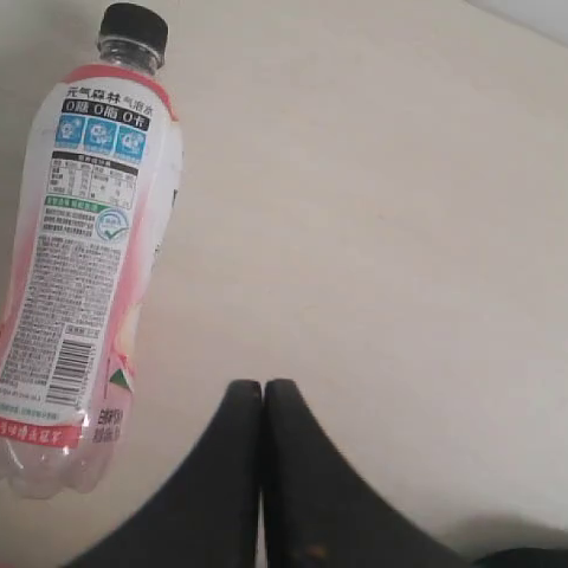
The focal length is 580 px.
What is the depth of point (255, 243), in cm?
31.7
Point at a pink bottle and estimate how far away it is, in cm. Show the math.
Pixel: (77, 266)
Edges: (15, 236), (151, 266)
Size in the image = √((151 - 15)² + (266 - 236)²) = 139 px
True size ≈ 5.7 cm
Distance from the camera = focal length × true size / size in the image = 580 × 5.7 / 139 = 23.8 cm
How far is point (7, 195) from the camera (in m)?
0.297
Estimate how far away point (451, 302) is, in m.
0.333
